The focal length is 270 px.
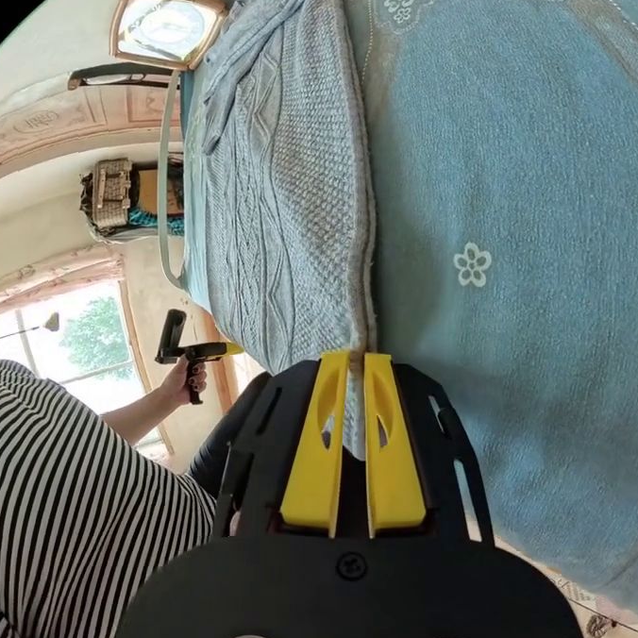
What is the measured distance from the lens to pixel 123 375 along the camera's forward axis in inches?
108.10

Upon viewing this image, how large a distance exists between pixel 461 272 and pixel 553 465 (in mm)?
100

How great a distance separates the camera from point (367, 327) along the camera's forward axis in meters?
0.15

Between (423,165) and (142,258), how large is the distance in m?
3.00

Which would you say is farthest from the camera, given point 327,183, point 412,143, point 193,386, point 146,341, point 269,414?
point 146,341

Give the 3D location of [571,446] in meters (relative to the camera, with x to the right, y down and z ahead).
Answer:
(0.104, 0.049, 0.069)

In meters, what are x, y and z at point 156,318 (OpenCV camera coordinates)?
(-1.788, -0.060, 2.672)

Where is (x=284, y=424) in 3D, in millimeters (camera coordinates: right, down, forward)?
(-12, 33, 80)

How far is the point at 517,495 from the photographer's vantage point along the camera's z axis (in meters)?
0.09

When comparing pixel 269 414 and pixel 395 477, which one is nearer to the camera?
pixel 395 477

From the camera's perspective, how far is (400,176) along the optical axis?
0.441 ft

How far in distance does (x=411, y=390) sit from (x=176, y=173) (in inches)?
98.84

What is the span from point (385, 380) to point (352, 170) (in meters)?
0.12

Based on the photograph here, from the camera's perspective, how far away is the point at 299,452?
70 millimetres

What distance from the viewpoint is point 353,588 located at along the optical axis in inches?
1.29

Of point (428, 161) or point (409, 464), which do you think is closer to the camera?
point (409, 464)

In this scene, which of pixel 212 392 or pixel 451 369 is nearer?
pixel 451 369

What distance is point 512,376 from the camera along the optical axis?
95mm

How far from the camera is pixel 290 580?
35mm

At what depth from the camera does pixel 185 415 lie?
3.03 metres

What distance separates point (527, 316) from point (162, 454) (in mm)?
3955

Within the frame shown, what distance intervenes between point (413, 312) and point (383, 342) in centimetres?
3.1

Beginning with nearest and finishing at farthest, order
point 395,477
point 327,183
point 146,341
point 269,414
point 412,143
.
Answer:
point 395,477
point 269,414
point 412,143
point 327,183
point 146,341
